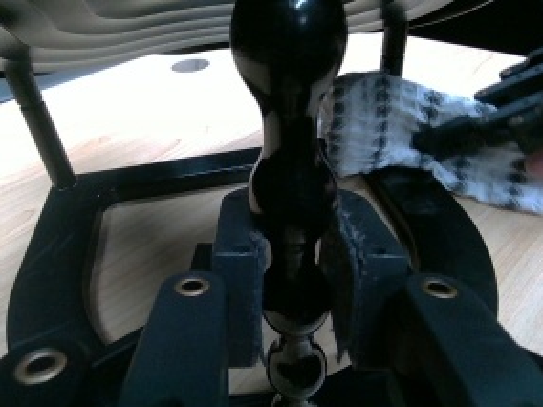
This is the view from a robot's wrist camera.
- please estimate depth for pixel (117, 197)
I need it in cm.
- 29.7 cm
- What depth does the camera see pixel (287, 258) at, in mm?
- 90 mm
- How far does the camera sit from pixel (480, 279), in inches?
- 9.0 in
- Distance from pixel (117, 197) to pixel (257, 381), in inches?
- 6.9 in
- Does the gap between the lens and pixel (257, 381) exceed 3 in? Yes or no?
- yes
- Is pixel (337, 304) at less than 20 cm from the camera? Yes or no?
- yes
